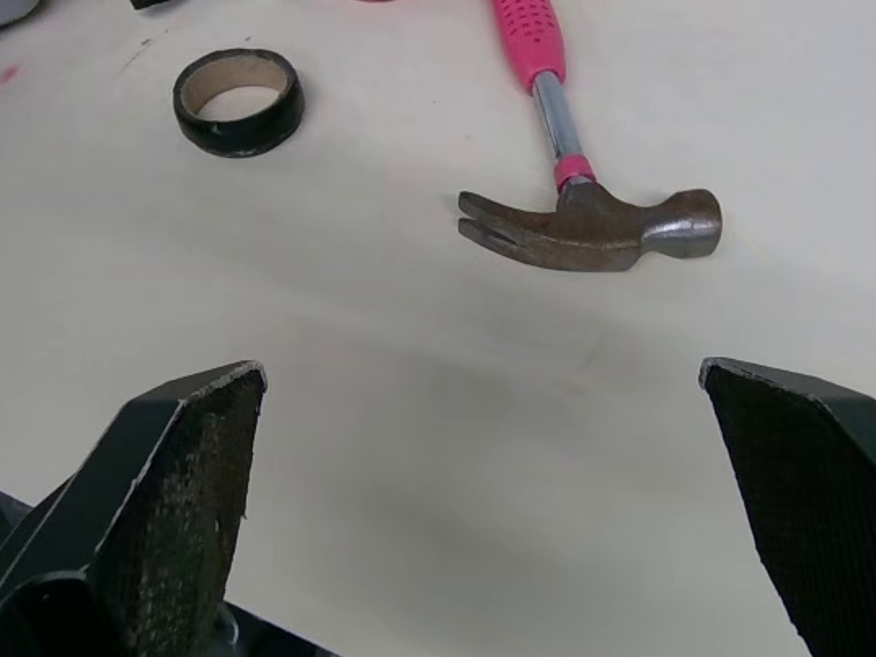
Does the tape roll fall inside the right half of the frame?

No.

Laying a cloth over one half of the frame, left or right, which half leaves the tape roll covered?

Left.

